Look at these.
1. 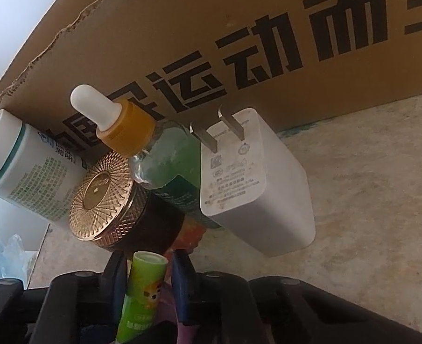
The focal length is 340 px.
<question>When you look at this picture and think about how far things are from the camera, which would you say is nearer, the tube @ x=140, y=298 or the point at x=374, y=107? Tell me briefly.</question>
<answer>The tube @ x=140, y=298 is in front.</answer>
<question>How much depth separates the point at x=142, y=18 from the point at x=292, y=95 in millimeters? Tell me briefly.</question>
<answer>The point at x=292, y=95 is 30 millimetres farther back.</answer>
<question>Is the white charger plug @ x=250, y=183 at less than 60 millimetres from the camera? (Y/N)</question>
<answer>N.</answer>
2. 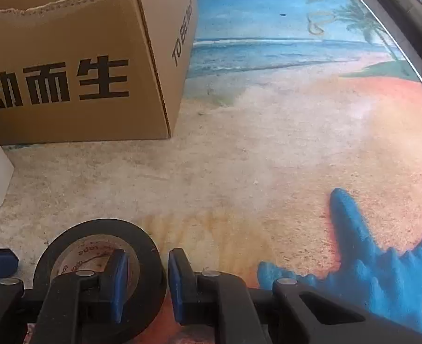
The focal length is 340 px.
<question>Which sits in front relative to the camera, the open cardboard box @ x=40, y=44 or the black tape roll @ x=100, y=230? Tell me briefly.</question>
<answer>The black tape roll.</answer>
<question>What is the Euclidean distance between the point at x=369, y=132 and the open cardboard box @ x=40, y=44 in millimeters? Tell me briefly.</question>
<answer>Roughly 213 millimetres in a straight line.</answer>
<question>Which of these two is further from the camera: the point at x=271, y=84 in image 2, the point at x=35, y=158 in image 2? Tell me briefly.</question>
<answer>The farther one is the point at x=271, y=84 in image 2.</answer>
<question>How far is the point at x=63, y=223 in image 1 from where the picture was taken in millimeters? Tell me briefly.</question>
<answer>209 millimetres, roughly.</answer>
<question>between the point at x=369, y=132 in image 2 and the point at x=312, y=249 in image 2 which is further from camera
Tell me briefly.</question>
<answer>The point at x=369, y=132 in image 2 lies farther out.</answer>
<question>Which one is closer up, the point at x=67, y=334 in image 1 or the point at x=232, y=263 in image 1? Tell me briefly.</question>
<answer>Going with the point at x=67, y=334 in image 1.</answer>
